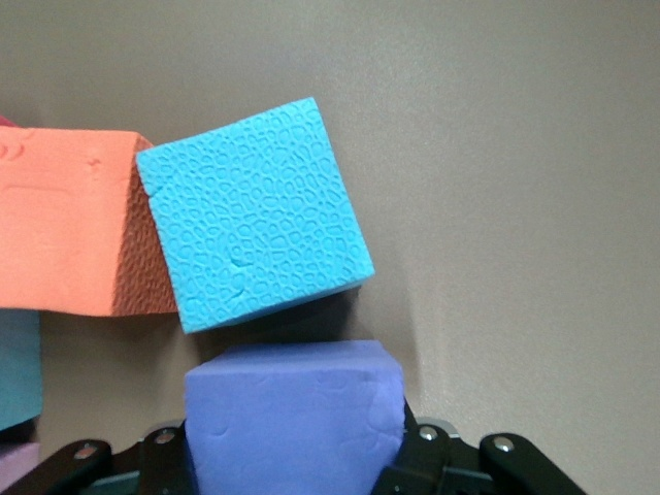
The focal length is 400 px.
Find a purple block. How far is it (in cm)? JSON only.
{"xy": [287, 418], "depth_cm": 10.3}
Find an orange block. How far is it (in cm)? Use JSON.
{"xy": [80, 253], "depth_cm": 12.2}
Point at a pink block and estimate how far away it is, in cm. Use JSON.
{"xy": [19, 458], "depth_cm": 16.4}
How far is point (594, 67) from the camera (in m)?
0.19
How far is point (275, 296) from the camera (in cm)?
11.7
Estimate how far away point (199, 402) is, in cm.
10.4
